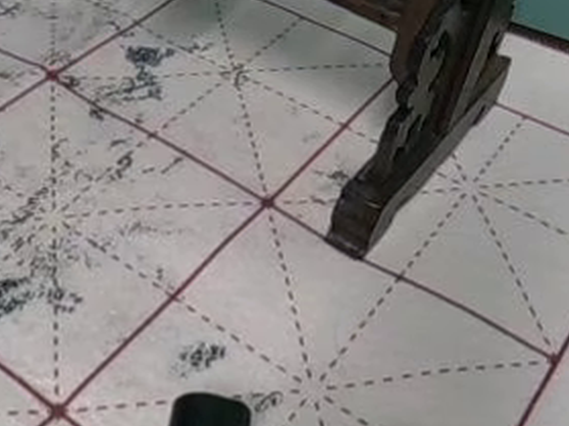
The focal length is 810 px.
Operator: what depth is the surface at (447, 314) at
I need it in cm. Roughly is fine.
Robot: Maybe 25 cm.
Operator: Can you see whether the surface at (359, 345) or the surface at (266, 141) is farther from the camera?
Robot: The surface at (266, 141) lies farther out.
Operator: Are the camera and the surface at (431, 157) separated by more than 60 cm?
Robot: No
